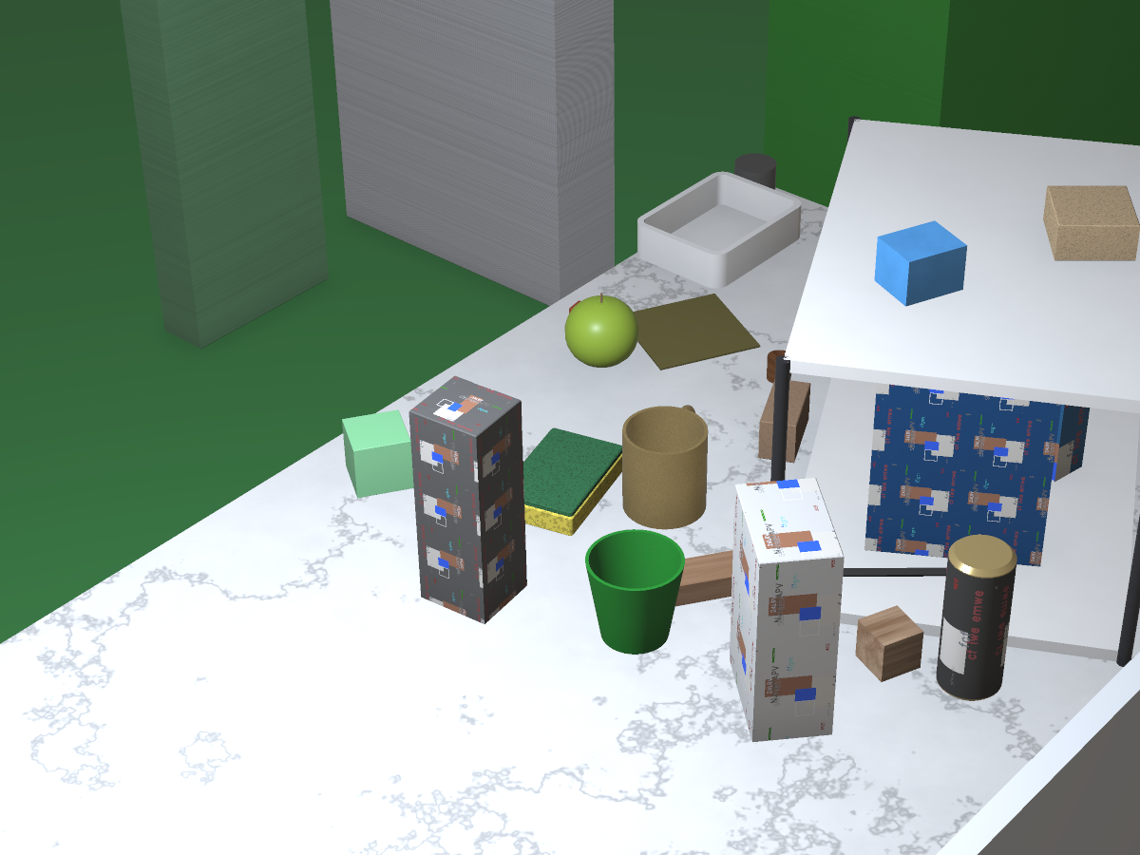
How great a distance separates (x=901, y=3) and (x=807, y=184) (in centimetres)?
35.6

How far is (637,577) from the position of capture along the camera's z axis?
1.929m

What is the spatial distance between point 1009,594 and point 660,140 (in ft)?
7.527

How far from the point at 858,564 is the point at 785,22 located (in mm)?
1468

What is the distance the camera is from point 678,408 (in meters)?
2.051

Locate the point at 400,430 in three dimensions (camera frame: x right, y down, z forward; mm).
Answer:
(-154, 3, 2080)

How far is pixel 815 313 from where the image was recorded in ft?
6.072

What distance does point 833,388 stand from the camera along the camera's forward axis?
220.1cm

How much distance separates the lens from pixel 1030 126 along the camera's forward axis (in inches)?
133.18

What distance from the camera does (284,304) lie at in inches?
140.04

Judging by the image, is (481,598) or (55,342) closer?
(481,598)

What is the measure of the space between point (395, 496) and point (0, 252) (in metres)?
1.819

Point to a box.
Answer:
[785,608]

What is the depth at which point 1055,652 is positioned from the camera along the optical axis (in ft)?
6.210

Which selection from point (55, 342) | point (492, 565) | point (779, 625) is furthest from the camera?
point (55, 342)

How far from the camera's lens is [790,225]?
2435mm

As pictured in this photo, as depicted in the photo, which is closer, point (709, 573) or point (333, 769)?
point (333, 769)

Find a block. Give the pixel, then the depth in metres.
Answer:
(889, 643), 1.847 metres

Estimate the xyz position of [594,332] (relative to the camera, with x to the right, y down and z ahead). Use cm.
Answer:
(2.3, -9.2, 221.4)
